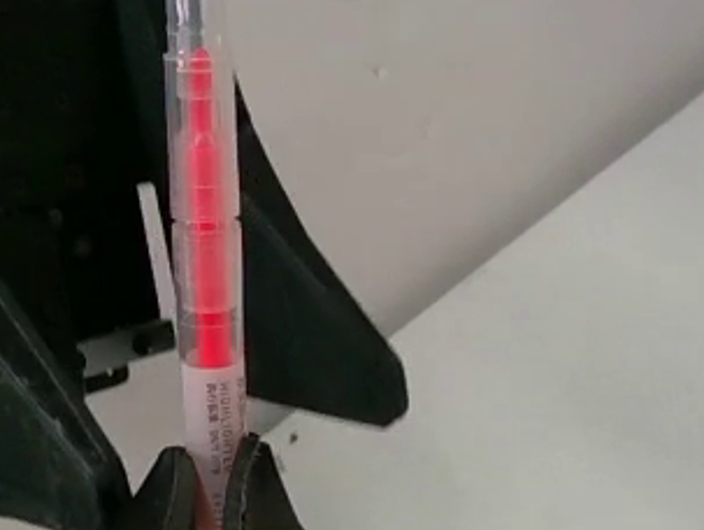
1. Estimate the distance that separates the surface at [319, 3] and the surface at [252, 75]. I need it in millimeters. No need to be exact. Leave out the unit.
69
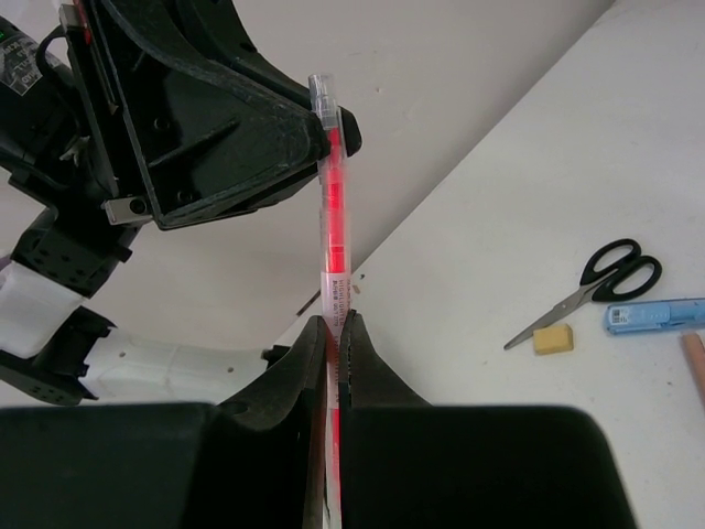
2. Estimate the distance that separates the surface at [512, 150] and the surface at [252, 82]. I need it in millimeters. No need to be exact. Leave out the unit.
543
